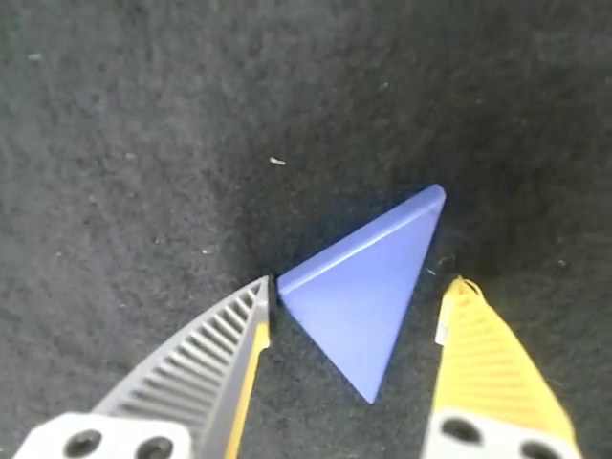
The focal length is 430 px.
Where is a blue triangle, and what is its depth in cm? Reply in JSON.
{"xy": [363, 316], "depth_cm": 11.3}
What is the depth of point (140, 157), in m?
0.100
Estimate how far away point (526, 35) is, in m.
0.091
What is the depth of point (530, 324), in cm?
12.2
